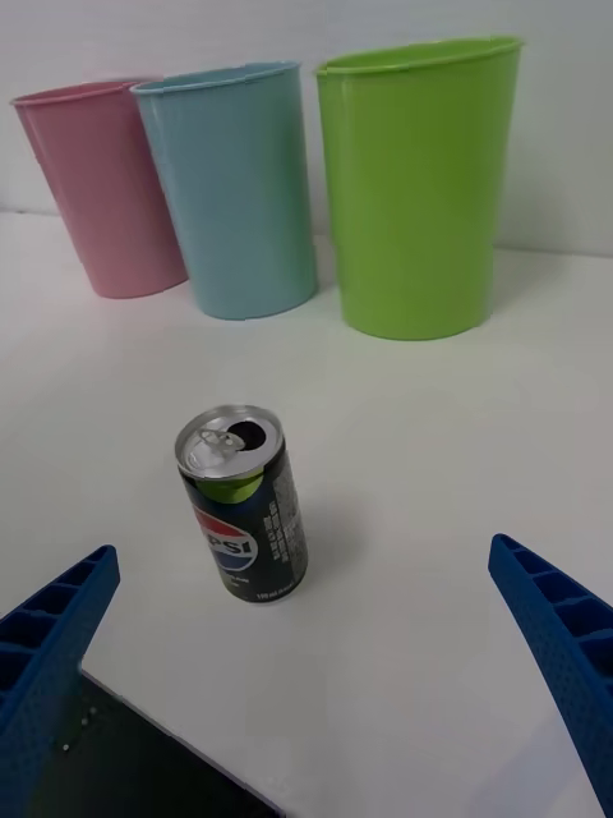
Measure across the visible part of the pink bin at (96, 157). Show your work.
Real size ≈ 27.1 cm
Edges: (76, 85), (124, 297)
Apparent size = sqrt((124 - 76)^2 + (297 - 85)^2) = 217 px
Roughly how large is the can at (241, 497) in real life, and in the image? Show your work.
Real size ≈ 10.8 cm
Edges: (221, 407), (264, 600)
Apparent size = sqrt((264 - 221)^2 + (600 - 407)^2) = 198 px
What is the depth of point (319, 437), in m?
0.382
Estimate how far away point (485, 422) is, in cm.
37.2
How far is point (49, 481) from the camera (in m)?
0.379
